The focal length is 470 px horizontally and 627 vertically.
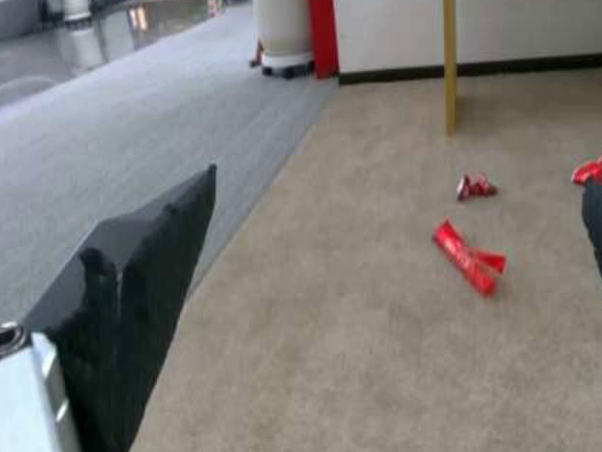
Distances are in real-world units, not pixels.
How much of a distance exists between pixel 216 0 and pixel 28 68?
8.278ft

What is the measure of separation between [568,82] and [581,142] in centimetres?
51.0

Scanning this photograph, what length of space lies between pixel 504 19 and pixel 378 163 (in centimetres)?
91.8

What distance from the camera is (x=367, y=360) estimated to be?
32.83 inches

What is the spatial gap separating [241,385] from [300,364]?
0.106 metres

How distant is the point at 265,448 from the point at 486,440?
0.333 metres

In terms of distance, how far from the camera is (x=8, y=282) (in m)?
1.304

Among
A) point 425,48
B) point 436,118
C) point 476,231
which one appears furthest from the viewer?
point 425,48

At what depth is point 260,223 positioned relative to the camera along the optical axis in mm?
1308

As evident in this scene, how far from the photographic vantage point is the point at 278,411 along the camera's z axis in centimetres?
79.4

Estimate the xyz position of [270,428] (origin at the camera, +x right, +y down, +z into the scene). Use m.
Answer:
(-0.045, 0.241, 0.770)

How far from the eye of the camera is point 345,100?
2.027 meters

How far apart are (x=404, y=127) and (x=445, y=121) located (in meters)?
0.151

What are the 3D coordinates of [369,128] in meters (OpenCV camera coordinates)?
(0.259, -0.270, 1.704)

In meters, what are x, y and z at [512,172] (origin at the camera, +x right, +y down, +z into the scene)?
(0.599, -0.112, 1.253)

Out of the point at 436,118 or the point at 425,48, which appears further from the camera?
the point at 425,48

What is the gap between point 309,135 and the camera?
176.0 centimetres

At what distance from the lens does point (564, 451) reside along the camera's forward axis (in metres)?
0.620

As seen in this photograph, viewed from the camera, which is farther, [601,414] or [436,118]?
[436,118]

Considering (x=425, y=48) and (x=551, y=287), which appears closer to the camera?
(x=551, y=287)

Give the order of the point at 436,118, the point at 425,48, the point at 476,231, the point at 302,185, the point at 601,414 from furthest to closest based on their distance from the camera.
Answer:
1. the point at 425,48
2. the point at 436,118
3. the point at 302,185
4. the point at 476,231
5. the point at 601,414

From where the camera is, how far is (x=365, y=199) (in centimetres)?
130.0

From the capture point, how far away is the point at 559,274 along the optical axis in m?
0.892
